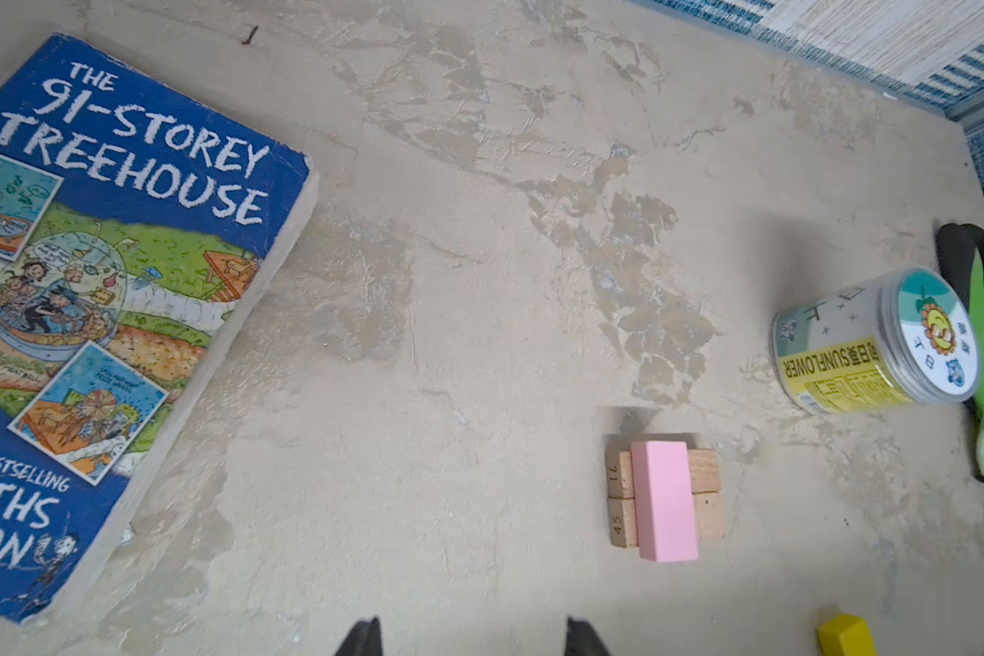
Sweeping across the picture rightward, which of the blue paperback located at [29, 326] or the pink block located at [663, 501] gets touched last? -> The pink block.
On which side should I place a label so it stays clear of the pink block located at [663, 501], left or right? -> Left.
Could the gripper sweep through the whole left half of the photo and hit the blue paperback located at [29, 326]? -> Yes.
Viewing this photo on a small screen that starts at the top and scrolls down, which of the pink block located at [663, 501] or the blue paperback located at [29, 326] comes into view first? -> The blue paperback.
